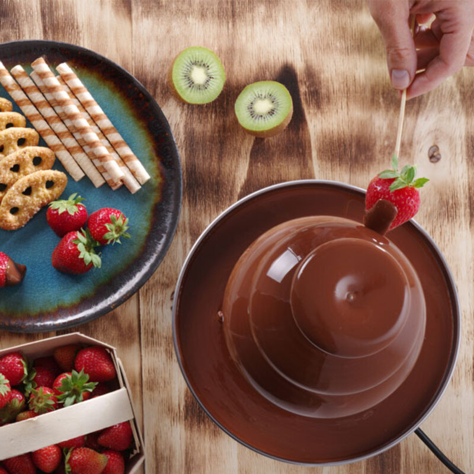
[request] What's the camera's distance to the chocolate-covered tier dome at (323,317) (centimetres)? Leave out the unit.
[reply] 46.0
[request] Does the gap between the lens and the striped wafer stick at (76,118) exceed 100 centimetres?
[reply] no
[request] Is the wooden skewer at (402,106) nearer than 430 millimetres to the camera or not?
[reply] no
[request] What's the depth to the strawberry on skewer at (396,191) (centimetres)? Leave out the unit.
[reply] 53.6
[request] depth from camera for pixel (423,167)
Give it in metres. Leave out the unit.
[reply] 0.768
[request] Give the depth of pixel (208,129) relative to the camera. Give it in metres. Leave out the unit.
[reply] 0.759
